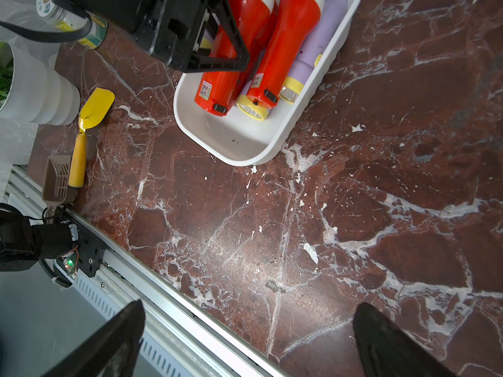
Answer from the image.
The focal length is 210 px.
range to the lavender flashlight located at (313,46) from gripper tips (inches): 11
